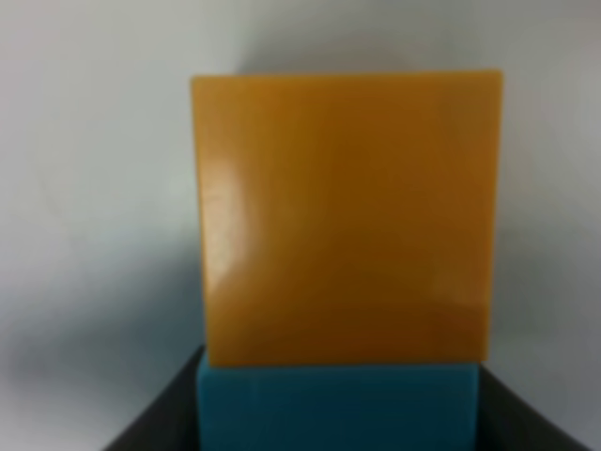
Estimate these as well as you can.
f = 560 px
- the orange block at pixel (345, 217) depth (from camera) (cm): 9
- estimated depth of the surface at (170, 347) (cm): 14
- range offset the surface at (543, 176) behind the surface at (212, 197) (cm): 4
- depth to the surface at (81, 216) (cm): 14
- deeper of the surface at (320, 204) and the surface at (476, 18): surface at (476, 18)
- distance camera to the surface at (51, 14) (cm): 13
- the surface at (170, 347) → the orange block at pixel (345, 217) length (cm): 7
- Euclidean the surface at (476, 18)–the surface at (51, 14) (cm): 10
